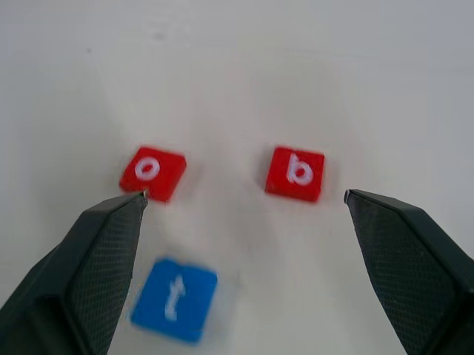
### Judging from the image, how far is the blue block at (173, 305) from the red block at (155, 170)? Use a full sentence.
Between the blue block at (173, 305) and the red block at (155, 170), the distance is 7.3 cm.

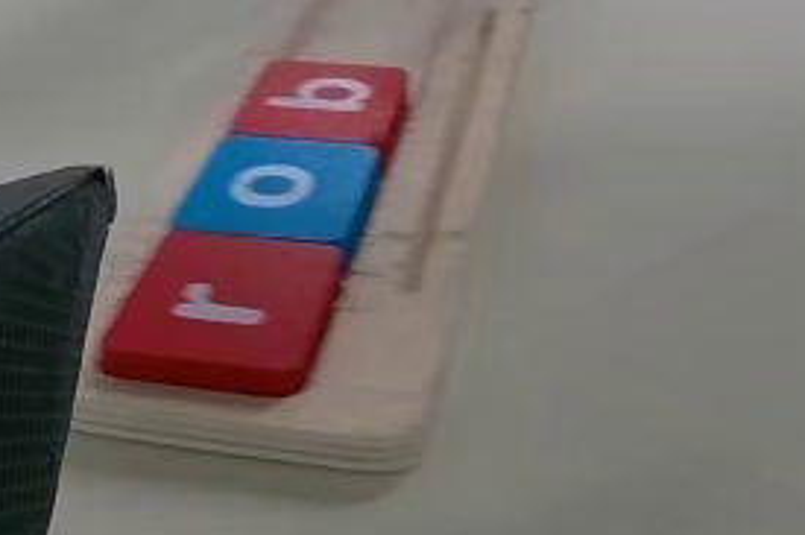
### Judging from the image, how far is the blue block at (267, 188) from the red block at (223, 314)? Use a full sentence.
Between the blue block at (267, 188) and the red block at (223, 314), the distance is 3.2 cm.

